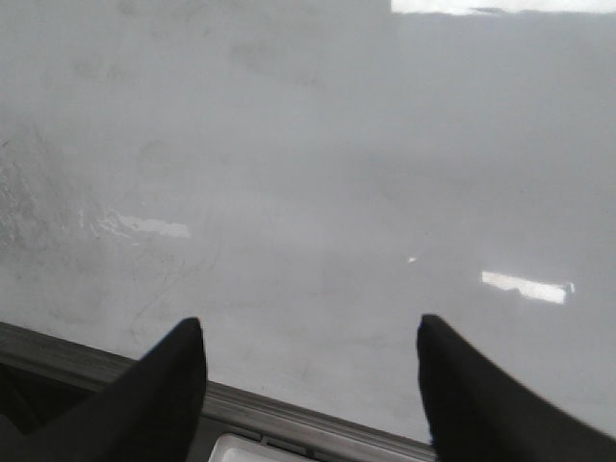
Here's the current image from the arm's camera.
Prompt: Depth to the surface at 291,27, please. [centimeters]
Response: Approx. 27.5cm

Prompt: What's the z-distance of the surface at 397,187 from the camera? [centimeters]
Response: Approx. 25.7cm

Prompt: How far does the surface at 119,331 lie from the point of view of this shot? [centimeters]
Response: Approx. 30.3cm

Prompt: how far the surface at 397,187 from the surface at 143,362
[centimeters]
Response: Approx. 19.0cm

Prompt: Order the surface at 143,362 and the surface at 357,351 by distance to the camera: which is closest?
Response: The surface at 143,362

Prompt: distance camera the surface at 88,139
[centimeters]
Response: Approx. 31.2cm

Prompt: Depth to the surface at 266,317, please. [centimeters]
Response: Approx. 27.6cm

